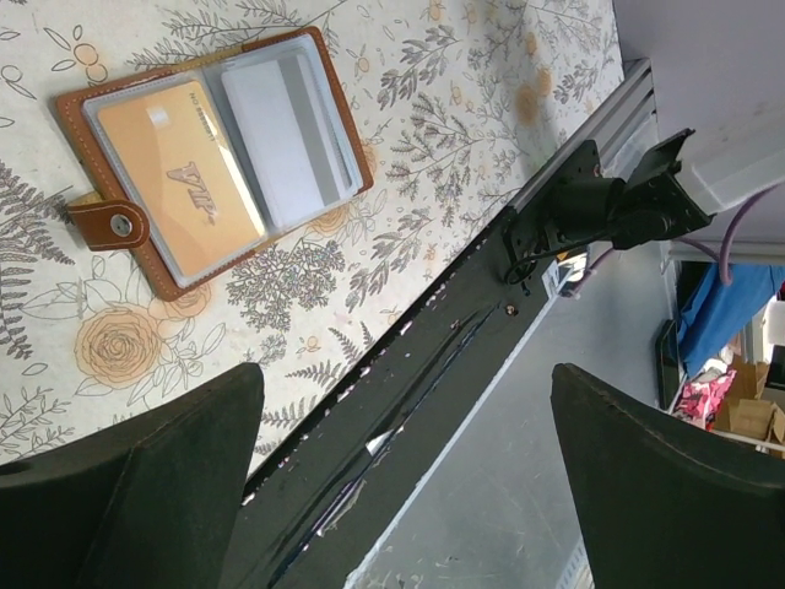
<question>How much lateral travel brings the tool tip in line with the card holder located at (182, 135)? Answer in cm. No need to be exact. Number only. Positive means left.</question>
<answer>+11</answer>
<question>How far forward along the gripper's axis does the card holder located at (182, 135) sit relative to the gripper's fingertips? Answer in cm. No need to be exact. Number only.</question>
<answer>15</answer>
